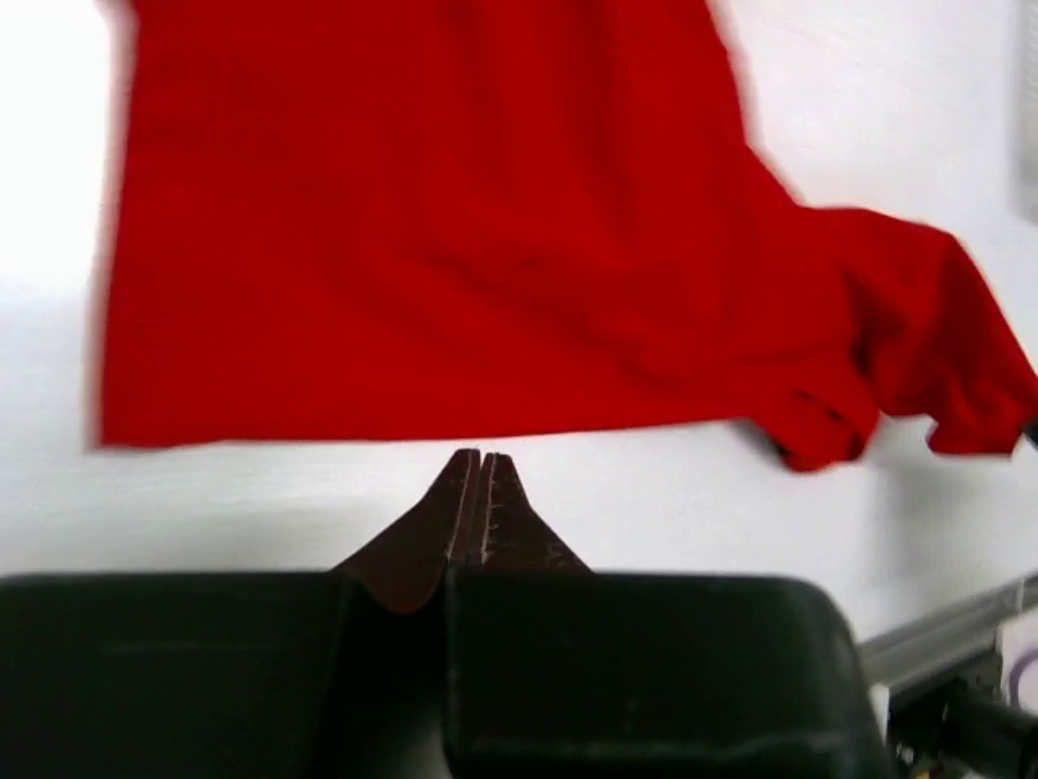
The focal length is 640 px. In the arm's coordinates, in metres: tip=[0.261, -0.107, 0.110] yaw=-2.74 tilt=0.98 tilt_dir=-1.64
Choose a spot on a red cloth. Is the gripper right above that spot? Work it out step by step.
Red cloth: pixel (419, 218)
Going straight down, the gripper lands at: (344, 430)
Gap right in the picture ≈ 0.026 m
Gap up in the picture ≈ 0.077 m
Picture right, in the arm's axes = (cos(yaw), sin(yaw)) = (cos(-2.74), sin(-2.74)) = (-0.920, -0.391)
Picture up, in the arm's axes = (-sin(yaw), cos(yaw)) = (0.391, -0.920)
Move = gap right × picture right + gap up × picture up = 0.026 × (-0.920, -0.391) + 0.077 × (0.391, -0.920) = (0.006, -0.081) m
New position = tip + move = (0.261, -0.107) + (0.006, -0.081) = (0.267, -0.188) m
Distance to move = √(0.006² + (-0.081)²) = 0.081 m
Lined up (within 0.02 m)? 0.081 ≥ 0.02, so no
